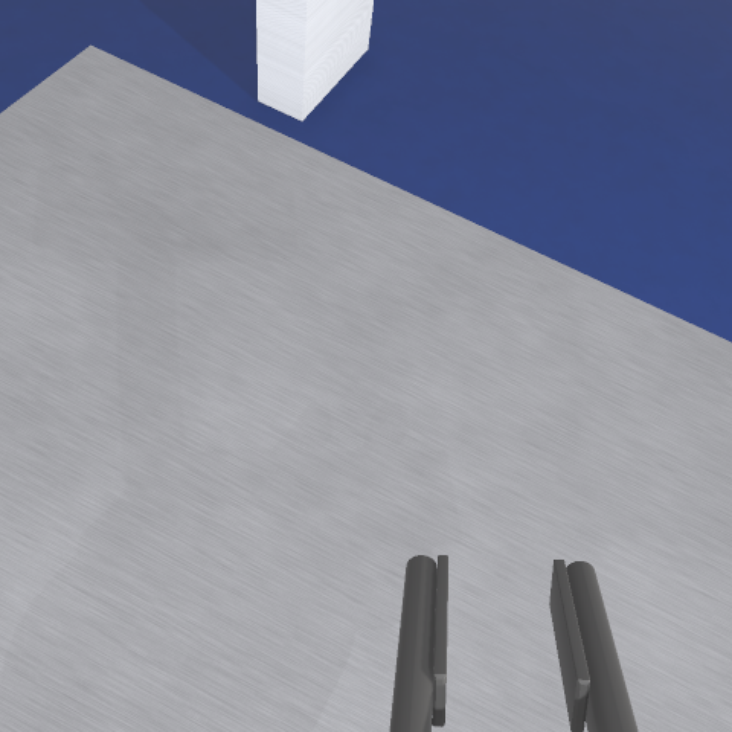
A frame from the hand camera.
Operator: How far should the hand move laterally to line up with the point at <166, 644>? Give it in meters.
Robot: Left by 0.093 meters
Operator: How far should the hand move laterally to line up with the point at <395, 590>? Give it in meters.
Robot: Left by 0.026 meters
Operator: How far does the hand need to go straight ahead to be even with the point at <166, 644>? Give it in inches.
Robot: 2.8 inches
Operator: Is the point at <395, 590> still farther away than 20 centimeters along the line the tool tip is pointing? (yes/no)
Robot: No
